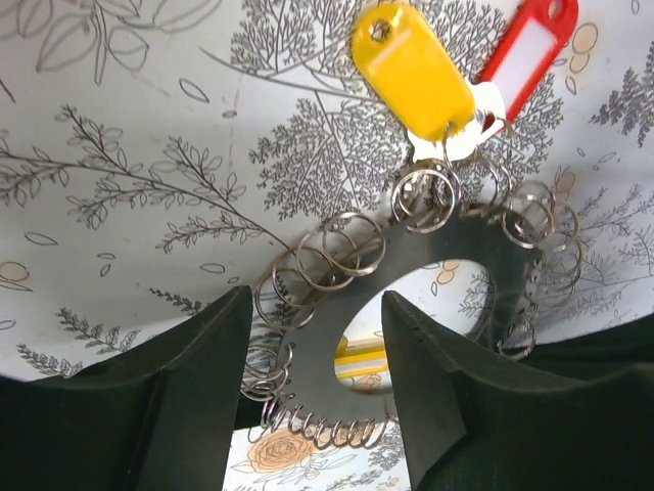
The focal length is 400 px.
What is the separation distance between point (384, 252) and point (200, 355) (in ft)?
0.300

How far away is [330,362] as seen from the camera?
18.3 cm

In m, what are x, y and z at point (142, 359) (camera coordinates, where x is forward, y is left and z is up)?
(0.081, 0.036, -0.022)

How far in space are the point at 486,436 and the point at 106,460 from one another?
5.4 cm

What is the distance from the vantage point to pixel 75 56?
0.096 m

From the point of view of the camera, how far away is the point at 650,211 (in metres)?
0.210

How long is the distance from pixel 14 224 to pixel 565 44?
183mm

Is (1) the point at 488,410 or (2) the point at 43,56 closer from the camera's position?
(1) the point at 488,410

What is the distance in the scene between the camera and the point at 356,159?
0.136 meters

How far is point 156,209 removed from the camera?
0.402 ft

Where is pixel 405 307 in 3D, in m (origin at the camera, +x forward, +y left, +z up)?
(0.121, -0.026, -0.018)

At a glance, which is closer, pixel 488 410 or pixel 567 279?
pixel 488 410

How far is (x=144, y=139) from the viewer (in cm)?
11.1

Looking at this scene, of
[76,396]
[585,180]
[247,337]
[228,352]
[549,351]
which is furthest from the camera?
[549,351]

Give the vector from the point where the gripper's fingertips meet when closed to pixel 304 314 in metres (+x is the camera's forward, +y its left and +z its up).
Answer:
(0.014, 0.005, -0.009)

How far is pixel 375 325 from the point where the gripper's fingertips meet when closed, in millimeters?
49

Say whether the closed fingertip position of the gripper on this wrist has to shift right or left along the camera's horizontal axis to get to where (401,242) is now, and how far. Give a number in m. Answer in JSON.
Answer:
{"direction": "right", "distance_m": 0.034}

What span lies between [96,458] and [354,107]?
0.110 meters

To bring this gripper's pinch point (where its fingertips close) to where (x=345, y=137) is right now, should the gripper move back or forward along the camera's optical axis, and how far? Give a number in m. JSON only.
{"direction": "back", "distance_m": 0.019}

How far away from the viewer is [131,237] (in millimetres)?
125

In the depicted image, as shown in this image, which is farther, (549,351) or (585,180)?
(549,351)

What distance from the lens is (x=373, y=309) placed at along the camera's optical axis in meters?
0.180

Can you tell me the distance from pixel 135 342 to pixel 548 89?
7.02 inches

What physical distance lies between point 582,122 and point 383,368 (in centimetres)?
14.1

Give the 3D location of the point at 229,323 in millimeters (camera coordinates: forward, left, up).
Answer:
(115, 26, -21)

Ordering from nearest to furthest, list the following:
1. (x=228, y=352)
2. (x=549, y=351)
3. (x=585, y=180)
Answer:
(x=228, y=352) → (x=585, y=180) → (x=549, y=351)

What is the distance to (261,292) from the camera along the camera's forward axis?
6.05 inches
